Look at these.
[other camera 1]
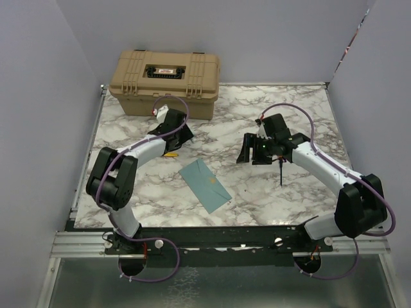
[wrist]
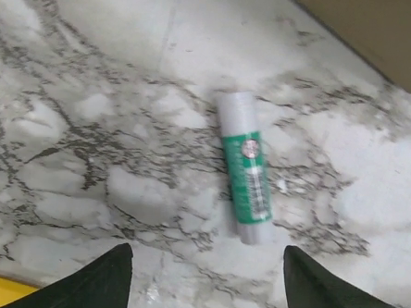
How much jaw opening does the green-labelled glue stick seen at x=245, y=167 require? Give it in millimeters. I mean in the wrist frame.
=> 19 mm
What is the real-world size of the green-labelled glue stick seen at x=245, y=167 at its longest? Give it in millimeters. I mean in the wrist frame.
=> 81 mm
